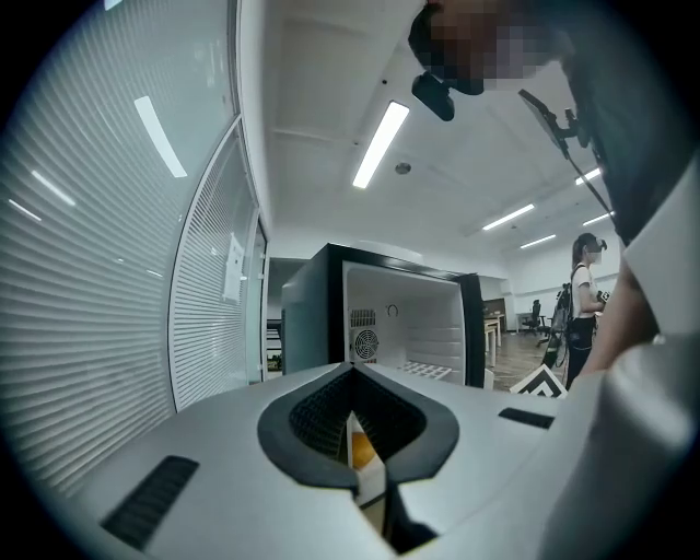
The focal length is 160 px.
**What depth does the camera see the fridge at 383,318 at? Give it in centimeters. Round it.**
52 cm.

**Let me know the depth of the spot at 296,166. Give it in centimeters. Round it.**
220 cm.

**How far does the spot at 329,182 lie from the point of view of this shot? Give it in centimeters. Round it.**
255 cm.

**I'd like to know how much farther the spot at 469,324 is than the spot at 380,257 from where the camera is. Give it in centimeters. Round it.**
14 cm.

